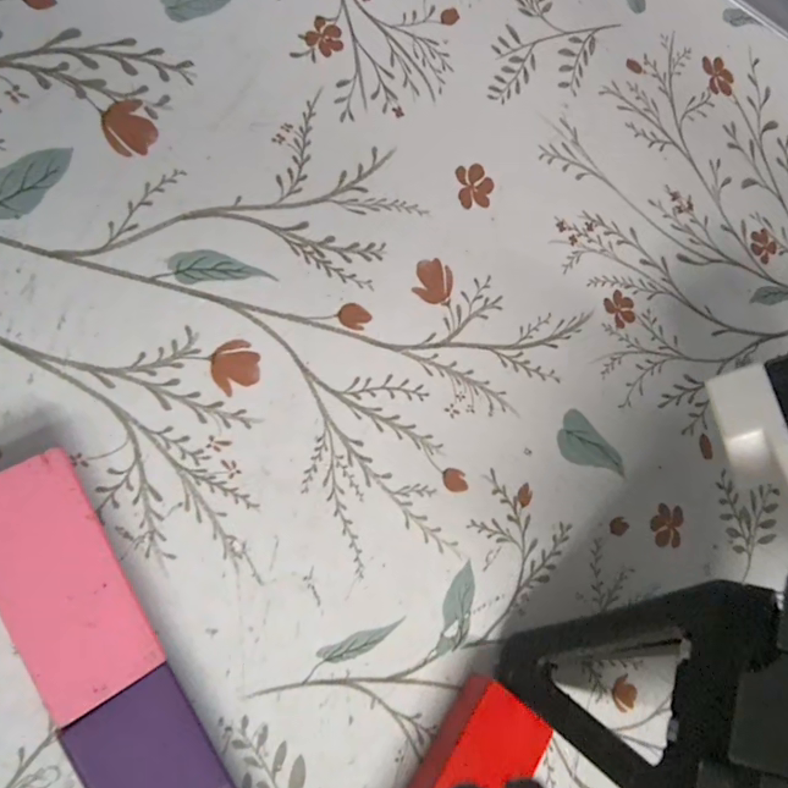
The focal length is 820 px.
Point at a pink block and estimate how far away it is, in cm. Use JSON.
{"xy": [21, 517], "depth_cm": 20.3}
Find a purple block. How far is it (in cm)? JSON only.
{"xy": [143, 756], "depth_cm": 20.7}
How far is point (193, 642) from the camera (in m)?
0.230
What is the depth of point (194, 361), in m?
0.244
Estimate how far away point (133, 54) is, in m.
0.251
